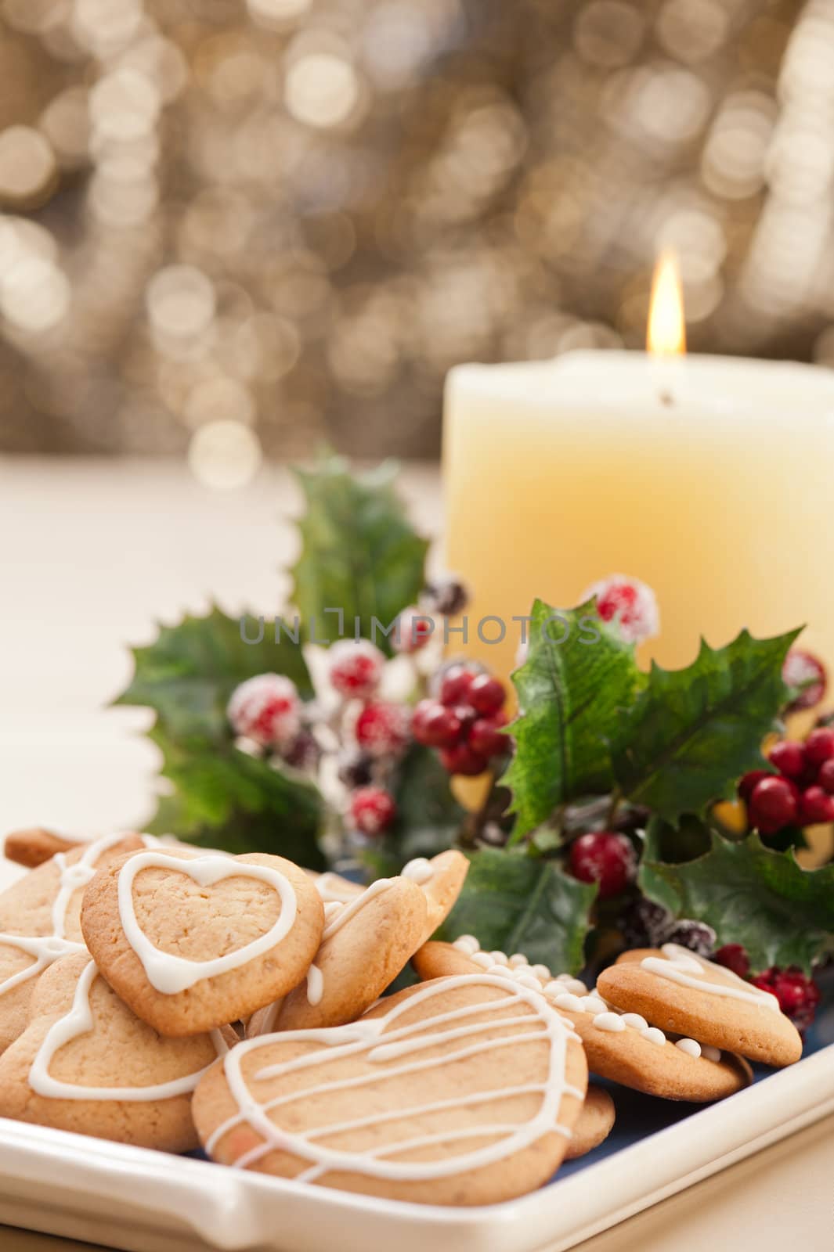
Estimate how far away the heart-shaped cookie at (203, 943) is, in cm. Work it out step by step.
Opposite edges: (81, 923), (325, 923)
Real size ≈ 4.9 cm
Size in pixels = 325 - 81 = 244 px
Focal length ≈ 2740 px
Distance = focal length · real size / size in pixels = 2740 · 4.9 / 244 = 55.0 cm
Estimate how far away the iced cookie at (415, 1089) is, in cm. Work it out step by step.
Opposite edges: (194, 1091), (586, 1089)
Real size ≈ 7.5 cm
Size in pixels = √((586 - 194)² + (1091 - 1089)²) = 392 px
Distance = focal length · real size / size in pixels = 2740 · 7.5 / 392 = 52.4 cm
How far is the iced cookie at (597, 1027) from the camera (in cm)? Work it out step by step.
Opposite edges: (422, 947), (730, 1095)
Real size ≈ 6.9 cm
Size in pixels = √((730 - 422)² + (1095 - 947)²) = 342 px
Distance = focal length · real size / size in pixels = 2740 · 6.9 / 342 = 55.3 cm
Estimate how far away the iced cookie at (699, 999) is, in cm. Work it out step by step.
Opposite edges: (608, 967), (801, 1057)
Real size ≈ 4.4 cm
Size in pixels = √((801 - 608)² + (1057 - 967)²) = 213 px
Distance = focal length · real size / size in pixels = 2740 · 4.4 / 213 = 56.6 cm
